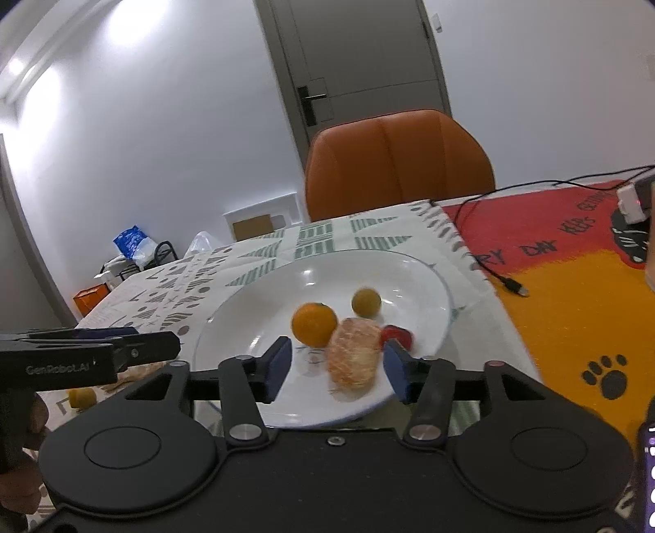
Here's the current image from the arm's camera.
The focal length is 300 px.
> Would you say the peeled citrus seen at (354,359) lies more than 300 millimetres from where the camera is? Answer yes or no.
no
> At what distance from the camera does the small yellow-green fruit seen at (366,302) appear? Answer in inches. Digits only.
10.1
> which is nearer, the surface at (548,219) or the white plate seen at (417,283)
white plate seen at (417,283)
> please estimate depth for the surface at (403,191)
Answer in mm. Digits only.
779
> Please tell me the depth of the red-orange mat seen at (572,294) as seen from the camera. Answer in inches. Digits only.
9.0
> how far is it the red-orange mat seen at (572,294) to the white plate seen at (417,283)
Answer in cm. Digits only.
15.9
